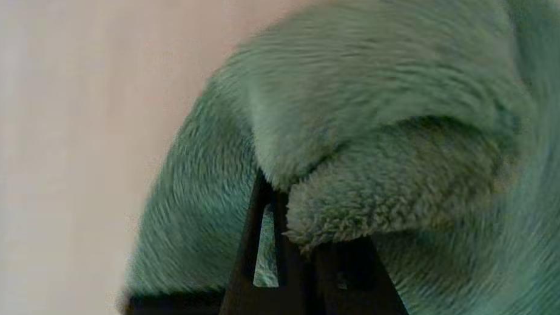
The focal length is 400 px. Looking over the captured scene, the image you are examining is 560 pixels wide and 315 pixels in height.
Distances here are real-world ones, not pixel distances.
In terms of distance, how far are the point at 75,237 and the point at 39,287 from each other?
0.025 metres

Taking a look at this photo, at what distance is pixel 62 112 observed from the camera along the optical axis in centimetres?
14.6

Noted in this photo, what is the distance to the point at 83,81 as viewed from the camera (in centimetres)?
14.6

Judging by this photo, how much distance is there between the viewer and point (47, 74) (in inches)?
5.78

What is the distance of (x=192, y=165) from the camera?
5.52 inches

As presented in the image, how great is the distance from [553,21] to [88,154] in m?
0.168

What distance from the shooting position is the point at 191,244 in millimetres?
143

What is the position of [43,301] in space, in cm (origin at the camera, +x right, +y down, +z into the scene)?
(-9.0, 5.5, 14.3)

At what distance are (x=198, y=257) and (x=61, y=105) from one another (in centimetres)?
7.7

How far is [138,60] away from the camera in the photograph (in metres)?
0.146

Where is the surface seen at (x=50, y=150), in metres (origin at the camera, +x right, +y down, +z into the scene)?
(-0.087, -0.003, 0.145)

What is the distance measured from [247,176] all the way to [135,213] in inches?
1.81

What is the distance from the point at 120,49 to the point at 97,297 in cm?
9.4

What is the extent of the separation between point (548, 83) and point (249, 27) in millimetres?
102

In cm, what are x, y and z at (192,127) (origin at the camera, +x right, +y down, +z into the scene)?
(-3.1, -1.0, 13.8)

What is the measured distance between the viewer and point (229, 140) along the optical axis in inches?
5.40

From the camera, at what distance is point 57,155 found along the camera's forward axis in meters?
0.145

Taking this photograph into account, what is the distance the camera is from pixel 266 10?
0.146 meters
